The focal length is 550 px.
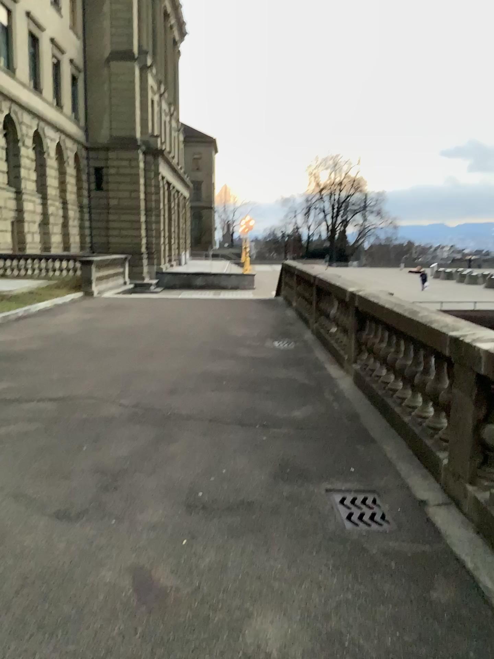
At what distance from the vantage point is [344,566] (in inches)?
109

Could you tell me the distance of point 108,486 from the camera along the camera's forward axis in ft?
11.3

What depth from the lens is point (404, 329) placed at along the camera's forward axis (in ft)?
15.2

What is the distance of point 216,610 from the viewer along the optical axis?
2.38 m

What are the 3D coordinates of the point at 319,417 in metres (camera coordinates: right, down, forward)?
(0.66, 0.86, 4.98)

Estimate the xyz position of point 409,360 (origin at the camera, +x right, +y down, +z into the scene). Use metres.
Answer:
(1.37, 0.32, 4.59)

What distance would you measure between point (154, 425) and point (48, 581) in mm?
2109

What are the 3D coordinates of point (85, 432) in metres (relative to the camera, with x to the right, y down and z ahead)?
(-1.27, 0.87, 4.31)

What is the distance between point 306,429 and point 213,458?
1.00 metres

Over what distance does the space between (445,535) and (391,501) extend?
0.45 meters

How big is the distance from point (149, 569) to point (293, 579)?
2.28 ft

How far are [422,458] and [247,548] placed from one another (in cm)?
182

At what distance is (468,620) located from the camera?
2404mm

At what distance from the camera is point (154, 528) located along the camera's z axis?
3.01 metres

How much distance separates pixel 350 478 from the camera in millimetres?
3814

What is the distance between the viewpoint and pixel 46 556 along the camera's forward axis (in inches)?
105

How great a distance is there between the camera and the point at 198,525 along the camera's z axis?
3074mm
